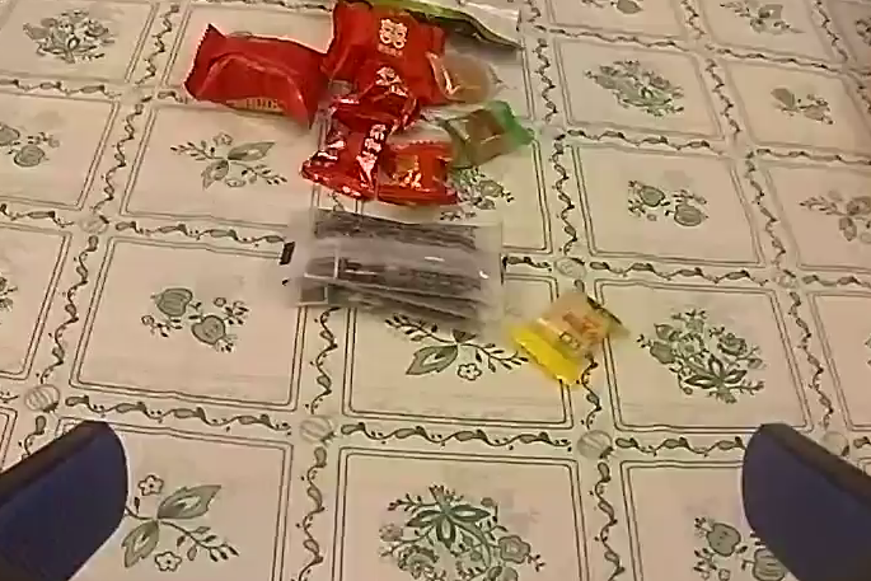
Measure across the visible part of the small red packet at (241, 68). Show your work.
True size ≈ 6.3 cm
Endpoints: (195, 58), (325, 88)
Size in the image = √((325 - 195)² + (88 - 58)²) = 133 px
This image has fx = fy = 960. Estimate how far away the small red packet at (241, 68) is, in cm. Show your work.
Distance = focal length × true size / size in the image = 960 × 6.3 / 133 = 45.5 cm
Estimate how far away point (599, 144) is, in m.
0.46
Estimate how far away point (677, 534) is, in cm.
31.4
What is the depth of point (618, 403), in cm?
35.2
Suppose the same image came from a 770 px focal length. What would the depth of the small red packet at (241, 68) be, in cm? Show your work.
Distance = focal length × true size / size in the image = 770 × 6.3 / 133 = 36.5 cm
